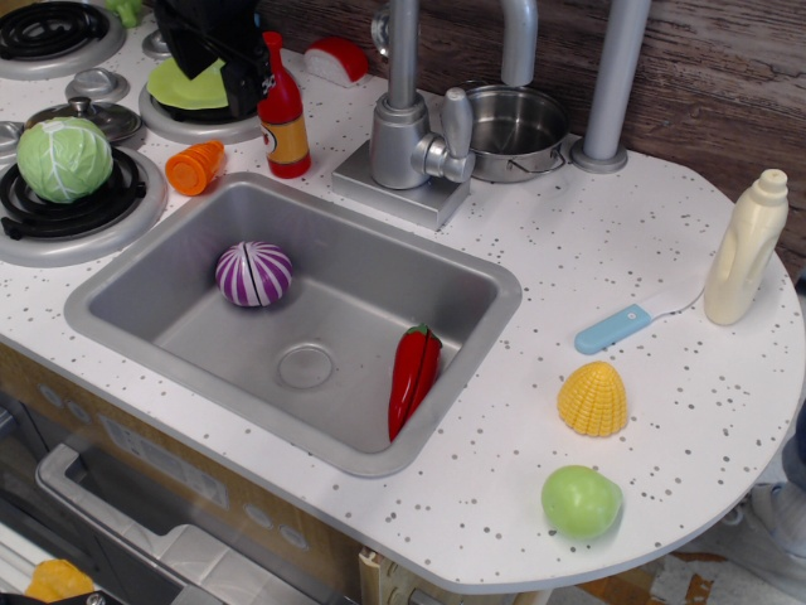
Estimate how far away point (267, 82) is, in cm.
46.2
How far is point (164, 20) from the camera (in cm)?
47.4
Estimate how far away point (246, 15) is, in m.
0.455
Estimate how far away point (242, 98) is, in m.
0.474
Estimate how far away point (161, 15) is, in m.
0.473
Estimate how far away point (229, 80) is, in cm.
46.3
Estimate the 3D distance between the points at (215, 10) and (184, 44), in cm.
6.6
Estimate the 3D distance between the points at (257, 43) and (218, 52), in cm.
3.8
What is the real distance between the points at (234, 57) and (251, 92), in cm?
3.0
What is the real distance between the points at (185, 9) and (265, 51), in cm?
5.3
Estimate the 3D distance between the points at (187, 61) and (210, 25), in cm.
7.1
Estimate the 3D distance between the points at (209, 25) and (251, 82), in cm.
4.0
